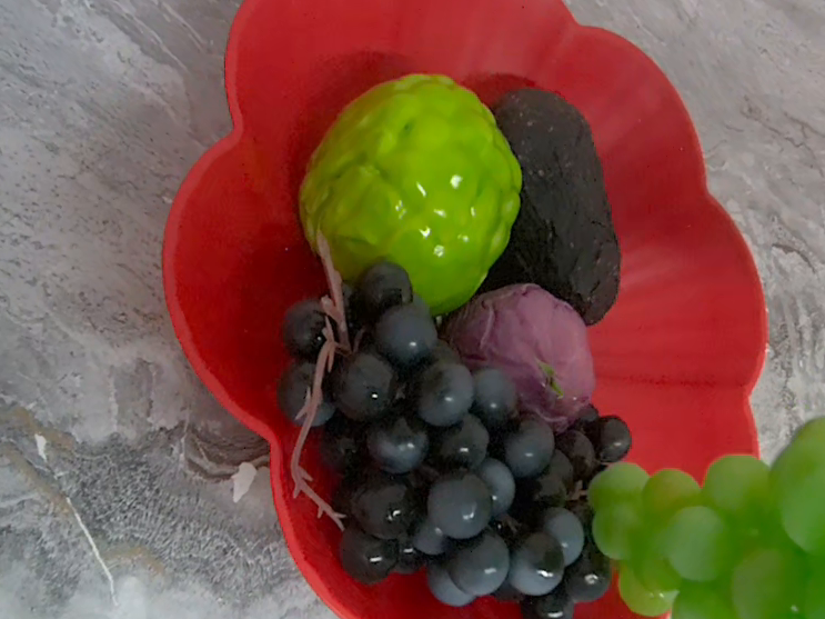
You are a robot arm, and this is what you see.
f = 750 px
Sorting by position in the frame with the highest in the image listed first, which of the purple-pink wrinkled ball at [520, 333] or the lime-green bumpy ball at [416, 176] comes first?
1) the lime-green bumpy ball
2) the purple-pink wrinkled ball
1) the lime-green bumpy ball
In a y-up frame laid over the photo, is the y component of the offset vector from the lime-green bumpy ball at [416, 176] toward the purple-pink wrinkled ball at [520, 333] negative or positive?
1) positive
2) negative
2) negative
